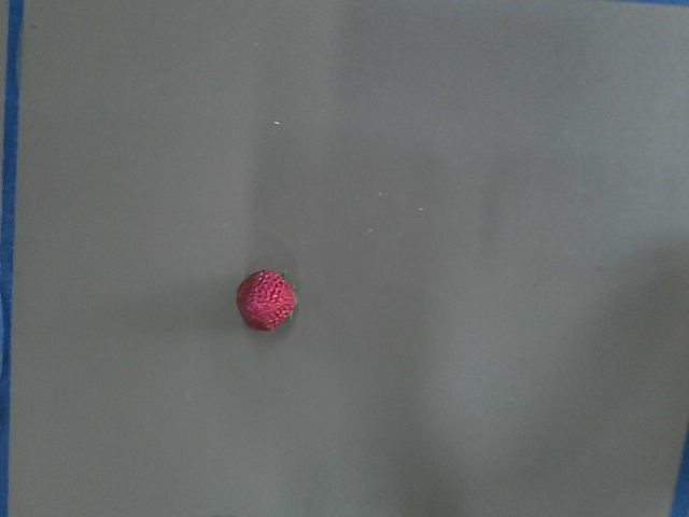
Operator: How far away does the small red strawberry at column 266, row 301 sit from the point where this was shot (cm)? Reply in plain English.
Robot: The camera is separated from the small red strawberry at column 266, row 301 by 25.7 centimeters.
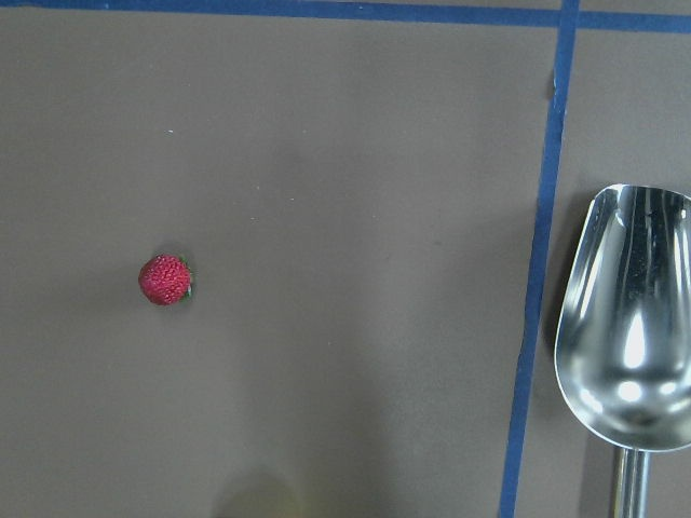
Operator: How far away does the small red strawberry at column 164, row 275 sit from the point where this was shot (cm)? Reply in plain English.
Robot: The camera is separated from the small red strawberry at column 164, row 275 by 31.3 centimeters.
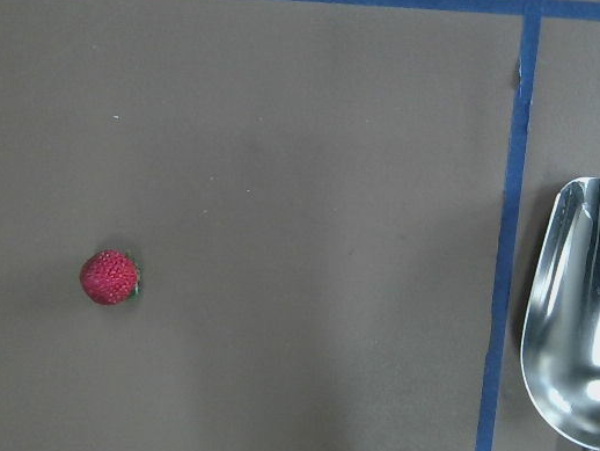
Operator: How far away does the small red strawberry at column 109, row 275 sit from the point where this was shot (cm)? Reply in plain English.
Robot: The camera is separated from the small red strawberry at column 109, row 275 by 31.1 centimeters.
